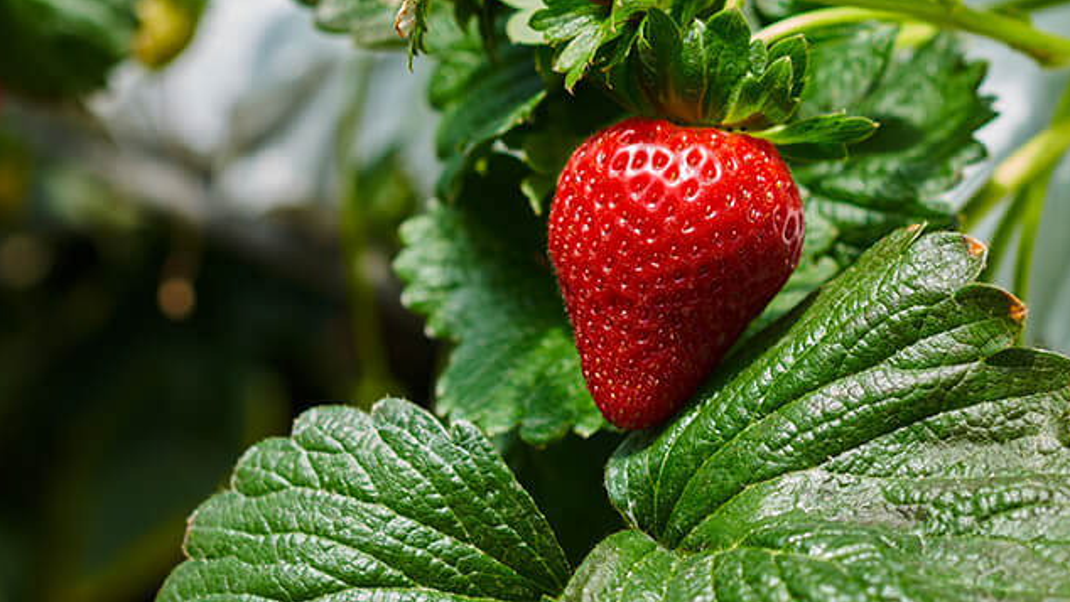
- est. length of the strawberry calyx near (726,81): 0.034 m.
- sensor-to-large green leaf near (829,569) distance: 0.227 m.
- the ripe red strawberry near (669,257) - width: 0.031 m.
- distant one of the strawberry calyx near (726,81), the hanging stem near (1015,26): The hanging stem.
